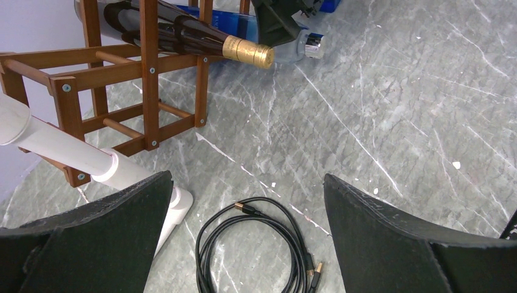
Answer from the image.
[request] How far is the wine rack located at (22, 64) from where the fingertips are? Round it.
[reply] 0.32 meters.
[request] From the jaws, how far left or right is the bottle located at (187, 36)? Round it.
[reply] Left by 0.09 meters.
[request] How long is a straight line from the fingertips to the silver cap located at (314, 45)? Round it.
[reply] 0.31 meters.
[request] Still short of the bottle located at (187, 36) after the jaws advance 0.4 meters straight ahead? (Y/N)
[reply] N.
